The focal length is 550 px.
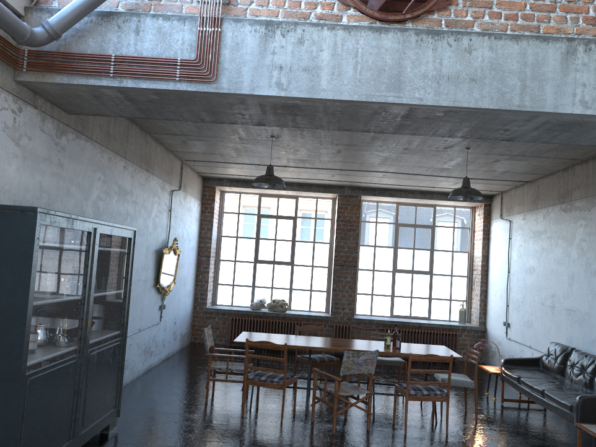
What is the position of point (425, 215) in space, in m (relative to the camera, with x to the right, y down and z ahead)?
(3.20, -0.21, 13.73)

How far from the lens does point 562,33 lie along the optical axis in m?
4.81

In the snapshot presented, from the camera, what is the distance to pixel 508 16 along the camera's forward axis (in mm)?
4832

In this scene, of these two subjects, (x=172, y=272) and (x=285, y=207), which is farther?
(x=285, y=207)

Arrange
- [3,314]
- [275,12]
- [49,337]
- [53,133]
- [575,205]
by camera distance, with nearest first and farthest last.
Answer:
[3,314] < [49,337] < [275,12] < [53,133] < [575,205]

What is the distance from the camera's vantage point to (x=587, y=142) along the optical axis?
5558 millimetres

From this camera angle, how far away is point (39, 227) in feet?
13.9

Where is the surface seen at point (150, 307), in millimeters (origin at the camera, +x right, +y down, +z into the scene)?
(-2516, 1430, 9368)

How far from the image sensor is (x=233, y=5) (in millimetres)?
4900

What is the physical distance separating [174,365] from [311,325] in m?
2.75

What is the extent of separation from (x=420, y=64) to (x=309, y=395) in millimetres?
5527

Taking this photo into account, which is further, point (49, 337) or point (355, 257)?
point (355, 257)

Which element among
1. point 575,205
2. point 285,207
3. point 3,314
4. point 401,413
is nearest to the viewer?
point 3,314

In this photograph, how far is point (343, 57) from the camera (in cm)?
473

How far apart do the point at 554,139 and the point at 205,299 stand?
9.18m

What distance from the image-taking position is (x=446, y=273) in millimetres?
13612

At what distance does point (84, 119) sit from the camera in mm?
6281

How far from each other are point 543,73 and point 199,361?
8103 millimetres

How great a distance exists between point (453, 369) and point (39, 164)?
9.19m

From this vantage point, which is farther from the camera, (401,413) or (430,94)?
(401,413)

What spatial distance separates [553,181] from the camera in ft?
31.4

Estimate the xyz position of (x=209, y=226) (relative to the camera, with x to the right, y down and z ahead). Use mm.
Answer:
(-2111, 66, 13057)

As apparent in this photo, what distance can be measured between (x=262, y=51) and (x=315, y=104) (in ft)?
2.10
